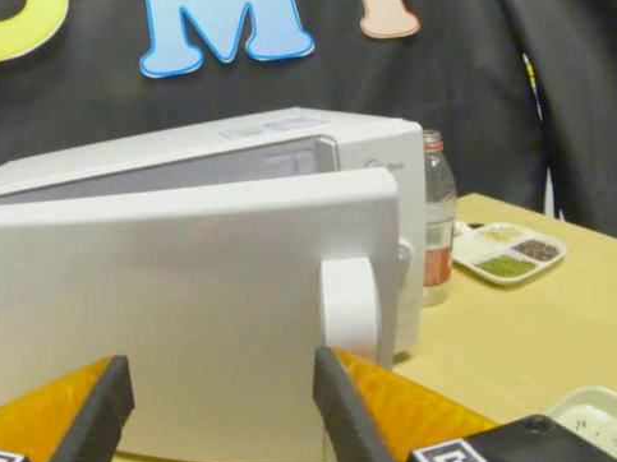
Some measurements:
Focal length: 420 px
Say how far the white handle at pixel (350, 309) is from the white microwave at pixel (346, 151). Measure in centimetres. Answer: 16.1 centimetres
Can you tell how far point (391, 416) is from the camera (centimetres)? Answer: Estimated at 10.7 centimetres.
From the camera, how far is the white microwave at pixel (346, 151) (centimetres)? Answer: Somewhere near 28.9 centimetres.
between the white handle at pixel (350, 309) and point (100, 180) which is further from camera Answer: point (100, 180)
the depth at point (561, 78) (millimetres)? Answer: The camera is 891 millimetres from point (561, 78).
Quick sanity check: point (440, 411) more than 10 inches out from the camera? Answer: nope
